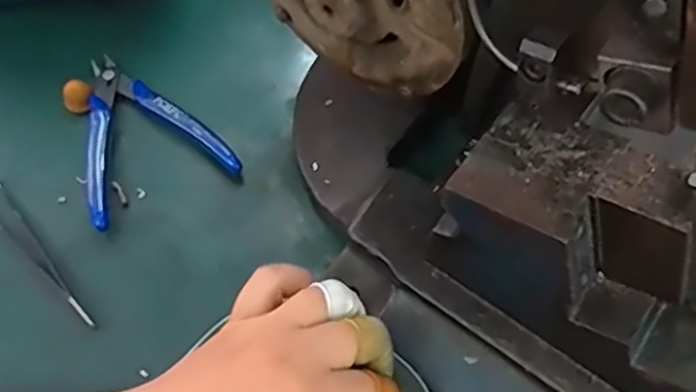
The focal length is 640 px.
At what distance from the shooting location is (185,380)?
27.5cm

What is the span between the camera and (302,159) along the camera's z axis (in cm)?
39.0

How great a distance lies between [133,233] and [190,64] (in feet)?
0.409

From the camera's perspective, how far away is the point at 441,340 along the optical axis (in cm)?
32.8

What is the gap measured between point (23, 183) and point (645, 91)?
0.347m

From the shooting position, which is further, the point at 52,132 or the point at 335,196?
the point at 52,132

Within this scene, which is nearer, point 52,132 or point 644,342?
point 644,342

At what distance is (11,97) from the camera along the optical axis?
426mm

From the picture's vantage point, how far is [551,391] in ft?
1.023

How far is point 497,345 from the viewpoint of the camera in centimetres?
31.8

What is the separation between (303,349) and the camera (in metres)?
0.271

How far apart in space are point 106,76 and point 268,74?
0.104 meters

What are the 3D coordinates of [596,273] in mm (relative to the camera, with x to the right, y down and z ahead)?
(113, 36, 288)

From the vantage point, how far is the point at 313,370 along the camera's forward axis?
26.6 centimetres

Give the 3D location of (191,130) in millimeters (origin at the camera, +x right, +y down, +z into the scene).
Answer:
(-95, -39, 398)

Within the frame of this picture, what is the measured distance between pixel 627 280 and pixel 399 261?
0.365ft

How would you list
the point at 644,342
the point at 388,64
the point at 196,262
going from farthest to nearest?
the point at 196,262 > the point at 388,64 > the point at 644,342

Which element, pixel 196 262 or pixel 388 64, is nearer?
pixel 388 64

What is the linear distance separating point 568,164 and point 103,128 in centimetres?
27.8

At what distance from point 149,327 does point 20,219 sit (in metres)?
0.100

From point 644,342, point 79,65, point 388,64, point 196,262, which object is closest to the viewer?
point 644,342

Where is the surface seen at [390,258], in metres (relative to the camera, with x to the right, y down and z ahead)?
(0.023, 0.033, 0.337)

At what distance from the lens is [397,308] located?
337mm
